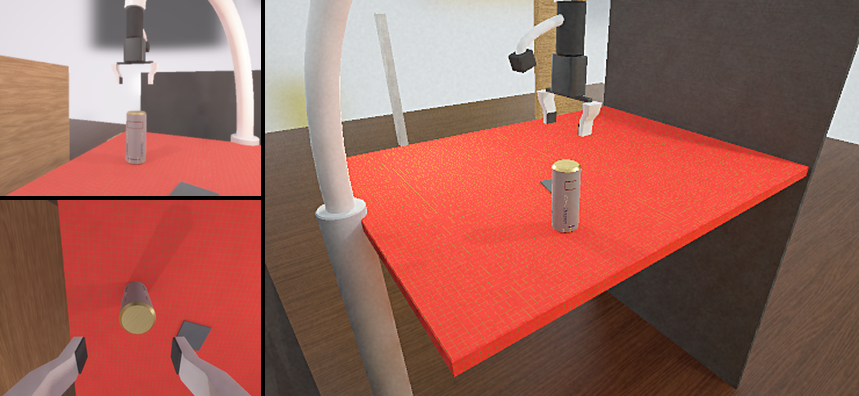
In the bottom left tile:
I want to know how far the can @ (136, 310) is from the camera. Report lengths in centimetres.
19.1 cm
Estimate the camera's range to pixel (132, 243). Report lengths in centimetres.
28.8 cm
When you look at this picture and think about how far things are from the camera, which would you say is nearer, pixel (105, 383) or the tile @ (194, 333)?
the tile @ (194, 333)
How far from the camera would you say pixel (233, 317) is, in centimetres?
34.1 cm
Give the depth of pixel (110, 325) relative to the camera. Report lengths in centimetres.
35.3 cm
Please report the distance between the lens and pixel (108, 232). Report lengths in centimetres.
28.1 cm
